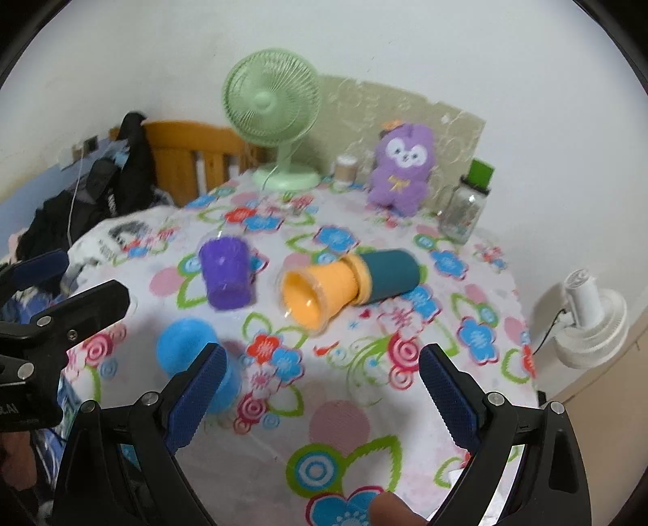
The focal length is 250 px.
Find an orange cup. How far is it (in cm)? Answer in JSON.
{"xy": [327, 282], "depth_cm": 26.1}
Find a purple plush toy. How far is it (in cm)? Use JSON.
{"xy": [406, 152], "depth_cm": 47.7}
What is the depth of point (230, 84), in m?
0.375
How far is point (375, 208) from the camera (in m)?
0.543
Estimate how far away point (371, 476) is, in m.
0.170
